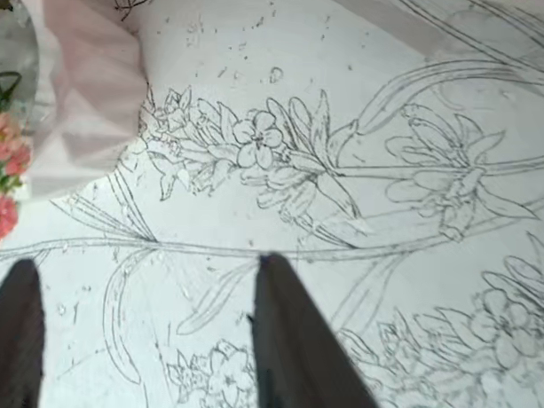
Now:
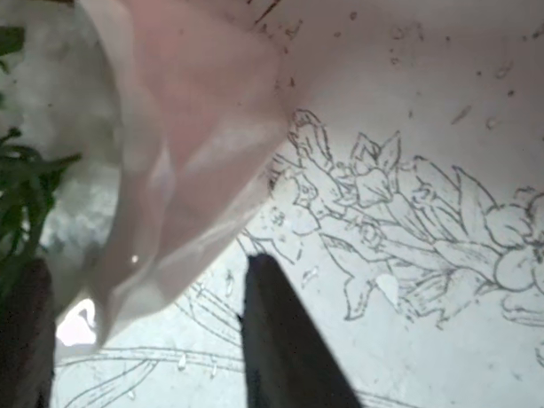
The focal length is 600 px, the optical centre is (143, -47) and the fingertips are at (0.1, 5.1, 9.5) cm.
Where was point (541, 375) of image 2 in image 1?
[259, 213]
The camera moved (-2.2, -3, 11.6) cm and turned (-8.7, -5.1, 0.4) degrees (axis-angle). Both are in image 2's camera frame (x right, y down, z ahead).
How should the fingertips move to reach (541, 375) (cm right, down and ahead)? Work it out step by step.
Same point in image 1: (259, 213)
Lens distortion: small
Corrected for the turn = (259, 213) rotated by (8.7, 5.1, -0.4) degrees = (309, 114)
Disparity in y = 114 - 375 = -261 px
Pixels from centre = 114 - (-47) = 161 px
Depth = (focal length * move down - pixels from centre * move ahead) / disparity = (600 * (-3) - 161 * 11.6) / (-261) = (-1800 - 1867.6) / (-261) = -3667.6 / (-261) = 14.1 cm
Right of the camera: about 9.4 cm
Down from the camera: about 9.3 cm
Offset = (right, down, depth) - fingertips = (9.4, 9.3, 14.1) - (0.1, 5.1, 9.5) = (9.3, 4.2, 4.6) cm
Would closing now pinch that exact spot? no
